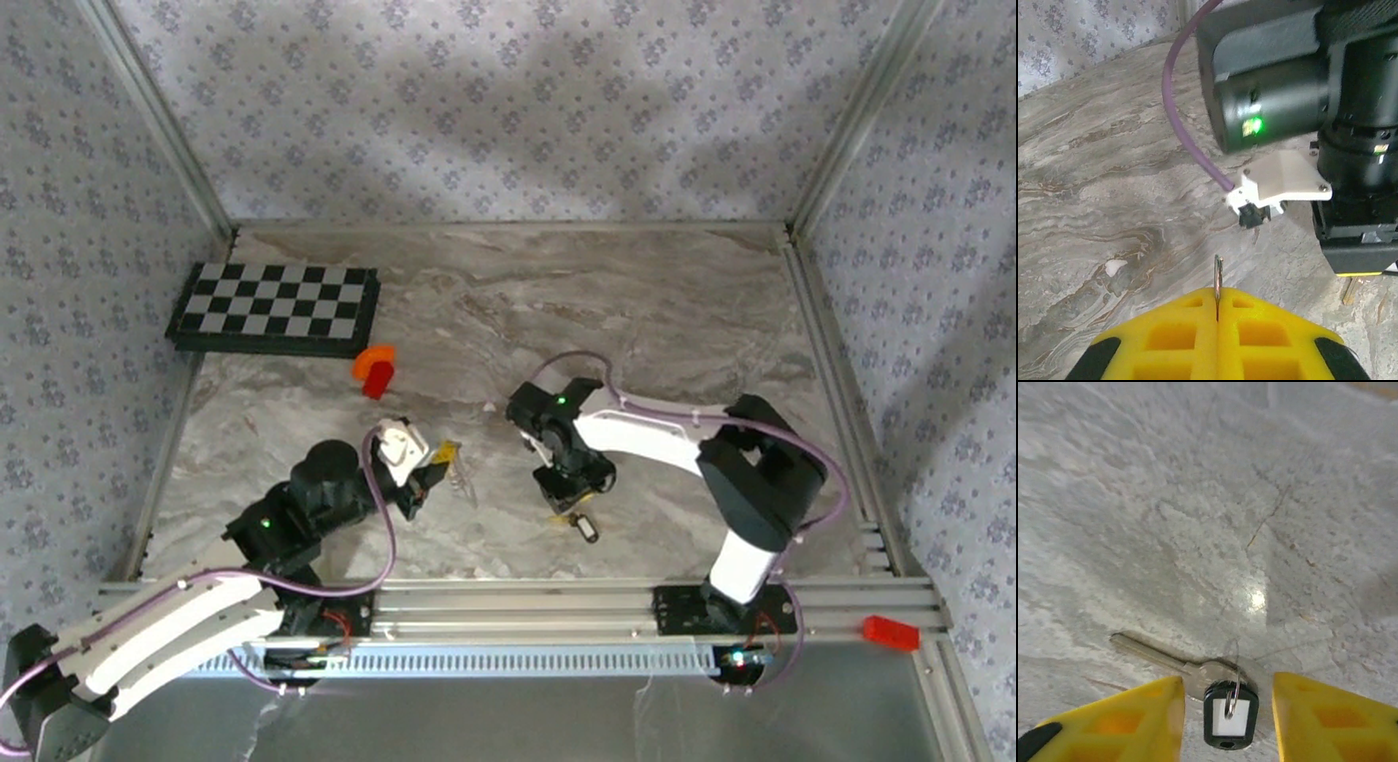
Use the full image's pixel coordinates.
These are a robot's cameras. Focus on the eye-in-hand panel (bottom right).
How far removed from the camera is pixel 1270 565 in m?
0.090

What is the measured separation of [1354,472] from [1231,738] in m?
0.120

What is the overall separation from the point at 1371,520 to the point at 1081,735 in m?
0.084

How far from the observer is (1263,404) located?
6.8cm

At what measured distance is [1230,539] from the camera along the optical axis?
87mm

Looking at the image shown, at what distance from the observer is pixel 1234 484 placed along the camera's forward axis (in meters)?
0.078

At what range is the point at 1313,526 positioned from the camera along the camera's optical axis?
82 mm

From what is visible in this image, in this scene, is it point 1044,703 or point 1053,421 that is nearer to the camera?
point 1053,421

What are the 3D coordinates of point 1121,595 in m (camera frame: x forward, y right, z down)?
(0.101, -0.027, 0.007)

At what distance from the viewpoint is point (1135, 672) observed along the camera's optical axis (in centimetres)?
12.1

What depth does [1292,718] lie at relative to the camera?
0.235 ft

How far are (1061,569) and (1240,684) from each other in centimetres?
7.4

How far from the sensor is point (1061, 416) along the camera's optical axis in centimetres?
7.3

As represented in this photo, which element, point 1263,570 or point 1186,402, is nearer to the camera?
point 1186,402

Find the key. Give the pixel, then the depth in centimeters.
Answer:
[1164, 656], 11.3 centimeters

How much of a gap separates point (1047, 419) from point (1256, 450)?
50mm

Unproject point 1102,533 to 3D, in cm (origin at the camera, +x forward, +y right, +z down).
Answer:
(8.9, -3.0, -1.1)

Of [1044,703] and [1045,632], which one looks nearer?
[1045,632]
